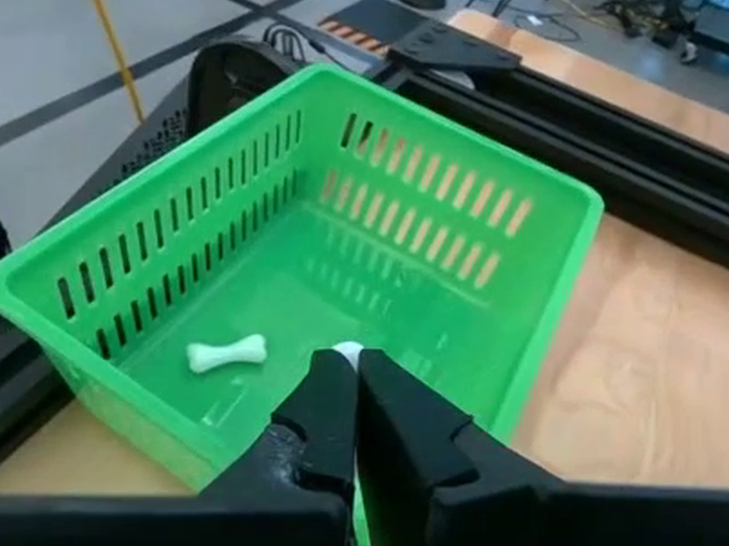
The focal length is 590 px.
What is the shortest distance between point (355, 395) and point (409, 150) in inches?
5.67

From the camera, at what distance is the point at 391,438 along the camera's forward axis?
0.244 ft

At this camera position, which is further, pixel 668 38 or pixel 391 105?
pixel 668 38

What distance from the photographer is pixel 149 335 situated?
178 mm

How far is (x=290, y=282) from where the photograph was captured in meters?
0.213

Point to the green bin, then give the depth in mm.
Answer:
[302, 243], 227 mm

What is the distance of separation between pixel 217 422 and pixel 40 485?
1.98 inches

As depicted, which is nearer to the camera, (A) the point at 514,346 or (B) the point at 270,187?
(A) the point at 514,346

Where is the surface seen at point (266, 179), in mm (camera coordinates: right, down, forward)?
(-36, -34, 211)

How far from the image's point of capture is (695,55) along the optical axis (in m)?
2.950

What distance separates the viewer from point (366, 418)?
0.279 ft

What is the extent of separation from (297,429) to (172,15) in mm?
2408

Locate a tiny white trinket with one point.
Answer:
(342, 351)

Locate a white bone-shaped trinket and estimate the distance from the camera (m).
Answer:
(227, 353), 0.181 m

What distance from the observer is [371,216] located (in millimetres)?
234

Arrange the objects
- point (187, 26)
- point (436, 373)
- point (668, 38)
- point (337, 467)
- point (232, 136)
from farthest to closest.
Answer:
point (668, 38) → point (187, 26) → point (436, 373) → point (232, 136) → point (337, 467)

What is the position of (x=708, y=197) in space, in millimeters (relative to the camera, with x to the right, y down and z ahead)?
(155, -34, 289)

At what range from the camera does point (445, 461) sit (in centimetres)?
6.5

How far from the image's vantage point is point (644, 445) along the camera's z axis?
0.672 ft

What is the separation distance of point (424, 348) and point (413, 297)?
2.3 centimetres
